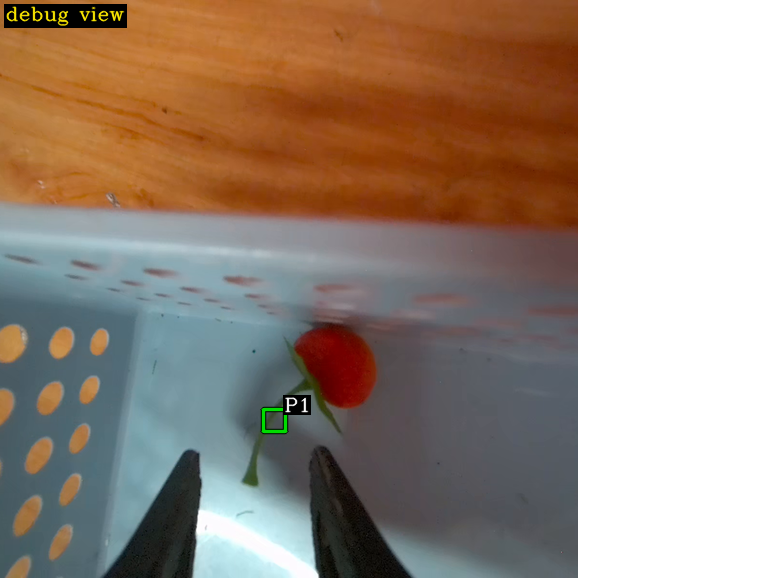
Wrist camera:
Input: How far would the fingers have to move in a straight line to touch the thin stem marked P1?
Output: 2 centimeters.
